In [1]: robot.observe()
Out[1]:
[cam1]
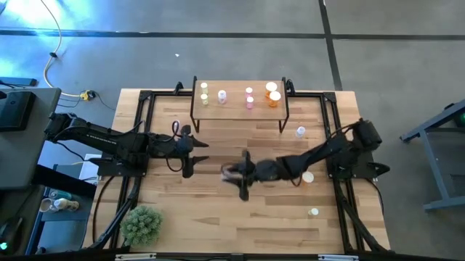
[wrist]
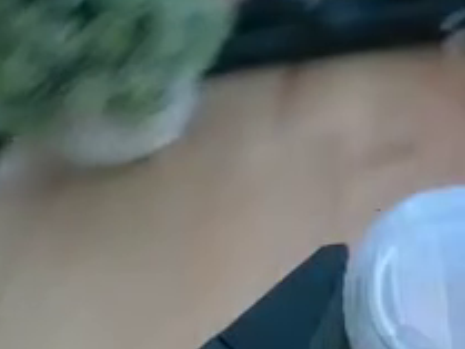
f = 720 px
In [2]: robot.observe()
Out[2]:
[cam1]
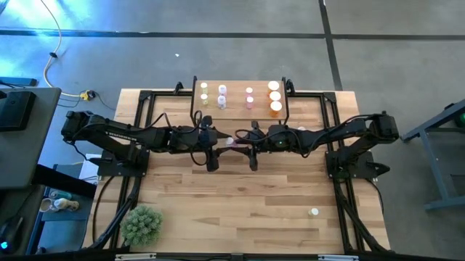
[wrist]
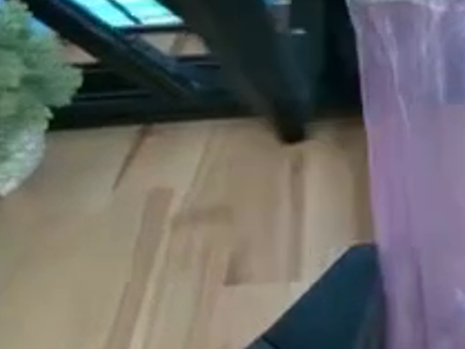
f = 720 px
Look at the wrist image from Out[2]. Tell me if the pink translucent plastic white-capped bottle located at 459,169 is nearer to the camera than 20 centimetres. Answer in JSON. {"estimate": true}
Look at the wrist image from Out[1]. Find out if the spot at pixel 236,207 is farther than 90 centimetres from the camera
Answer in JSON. {"estimate": false}
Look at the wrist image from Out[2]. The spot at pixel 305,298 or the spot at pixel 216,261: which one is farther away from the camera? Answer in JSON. {"estimate": "spot at pixel 216,261"}
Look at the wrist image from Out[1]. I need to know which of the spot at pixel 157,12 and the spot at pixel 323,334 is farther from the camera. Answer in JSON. {"estimate": "spot at pixel 157,12"}
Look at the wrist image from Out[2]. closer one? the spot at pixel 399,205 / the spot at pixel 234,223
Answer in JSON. {"estimate": "spot at pixel 399,205"}
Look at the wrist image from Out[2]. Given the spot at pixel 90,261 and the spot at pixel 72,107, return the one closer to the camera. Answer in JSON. {"estimate": "spot at pixel 90,261"}
